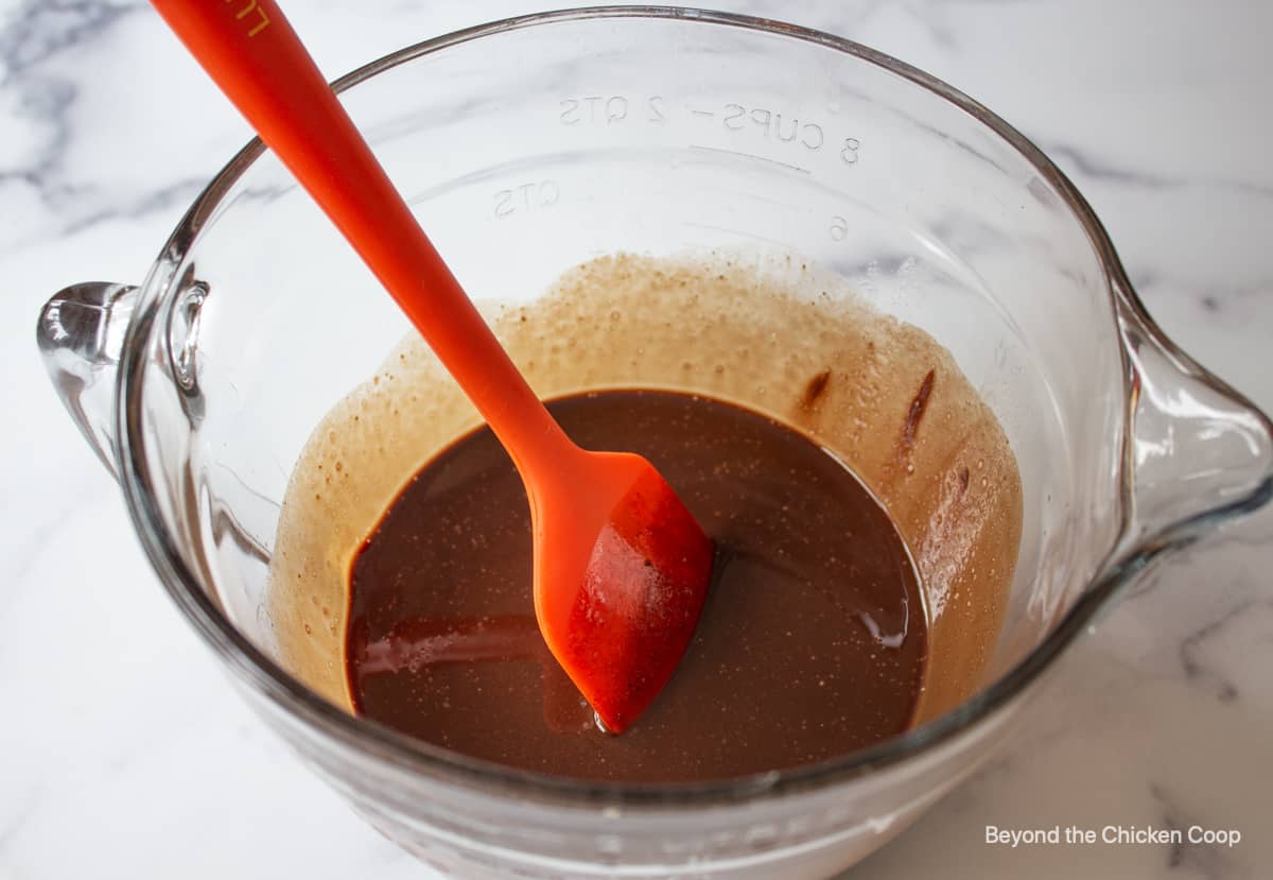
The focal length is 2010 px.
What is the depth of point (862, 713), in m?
0.453
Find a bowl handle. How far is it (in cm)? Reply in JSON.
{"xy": [87, 356], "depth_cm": 42.0}
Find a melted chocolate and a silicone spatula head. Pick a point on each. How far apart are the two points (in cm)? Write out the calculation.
Melted chocolate: at (749, 645), depth ≈ 46.5 cm
Silicone spatula head: at (617, 584), depth ≈ 46.5 cm
Offset in the image plane ≈ 3.4 cm
Depth offset = 46.5 − 46.5 = 0.0 cm
Distance = √(offset in the image plane² + depth offset²) = √(3.4² + 0.0²) = 3.4 cm
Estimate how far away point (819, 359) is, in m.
0.521
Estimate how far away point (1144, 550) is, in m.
0.374
